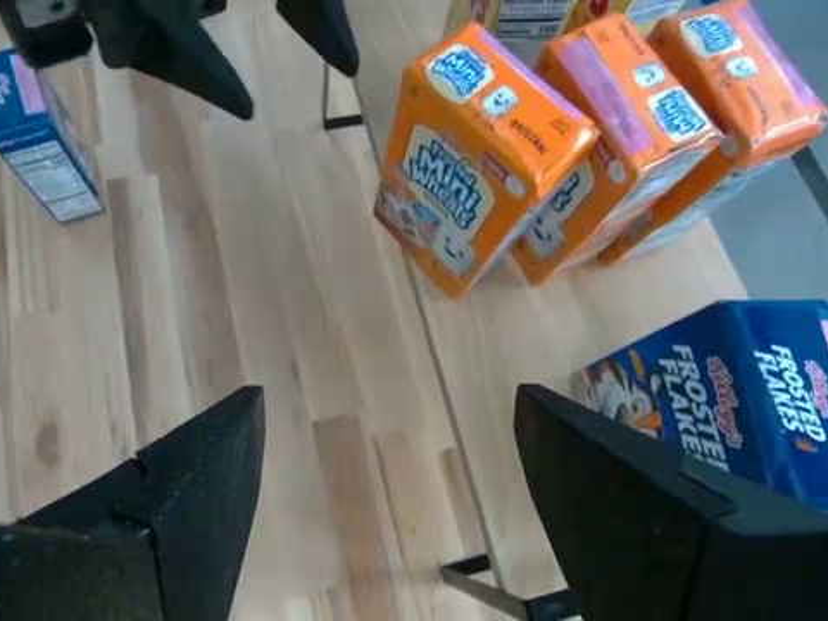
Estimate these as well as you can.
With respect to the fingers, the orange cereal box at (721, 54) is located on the right.
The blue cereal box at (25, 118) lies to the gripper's left.
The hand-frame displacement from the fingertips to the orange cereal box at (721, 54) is 14.9 cm to the right, 7.5 cm up and 16.2 cm forward.
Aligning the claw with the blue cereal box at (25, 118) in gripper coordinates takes 22.6 cm to the left and 4.6 cm up.
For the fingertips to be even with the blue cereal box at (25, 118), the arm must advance 29.9 cm.
